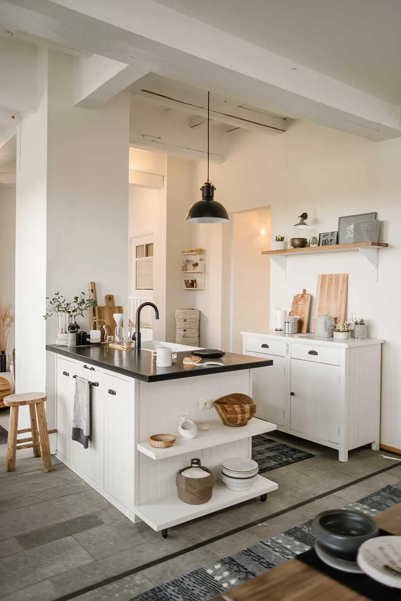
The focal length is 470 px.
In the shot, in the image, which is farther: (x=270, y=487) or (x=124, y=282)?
(x=124, y=282)

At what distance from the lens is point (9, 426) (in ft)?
11.8

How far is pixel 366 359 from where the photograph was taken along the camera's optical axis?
4.09 metres

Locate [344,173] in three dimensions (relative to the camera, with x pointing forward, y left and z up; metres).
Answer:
(4.56, -1.39, 1.23)

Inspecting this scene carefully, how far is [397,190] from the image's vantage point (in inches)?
162

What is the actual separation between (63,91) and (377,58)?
2.54 meters

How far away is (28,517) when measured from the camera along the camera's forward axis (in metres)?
2.89

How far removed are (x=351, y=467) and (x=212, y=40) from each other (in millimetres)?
3230

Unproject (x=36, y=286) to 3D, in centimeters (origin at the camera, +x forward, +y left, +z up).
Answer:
(427, 148, 13)

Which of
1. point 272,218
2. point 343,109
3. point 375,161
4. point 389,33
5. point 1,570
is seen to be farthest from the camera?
point 272,218

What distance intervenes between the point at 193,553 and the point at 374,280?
9.37 feet

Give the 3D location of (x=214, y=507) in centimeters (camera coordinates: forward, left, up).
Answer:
(279, -8, -122)

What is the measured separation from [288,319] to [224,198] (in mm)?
2198

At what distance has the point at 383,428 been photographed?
166 inches

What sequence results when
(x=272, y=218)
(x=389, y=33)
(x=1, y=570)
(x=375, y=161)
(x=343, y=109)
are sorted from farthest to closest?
(x=272, y=218) → (x=375, y=161) → (x=343, y=109) → (x=389, y=33) → (x=1, y=570)

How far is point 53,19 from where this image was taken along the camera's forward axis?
95.7 inches

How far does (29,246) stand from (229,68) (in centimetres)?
255

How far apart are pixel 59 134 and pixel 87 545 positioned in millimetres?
3195

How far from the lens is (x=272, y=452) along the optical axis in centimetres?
411

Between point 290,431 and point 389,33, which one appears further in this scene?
point 290,431

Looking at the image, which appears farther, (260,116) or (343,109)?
(260,116)

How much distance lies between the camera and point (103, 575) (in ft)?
7.49

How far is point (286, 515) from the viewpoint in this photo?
2.91 m
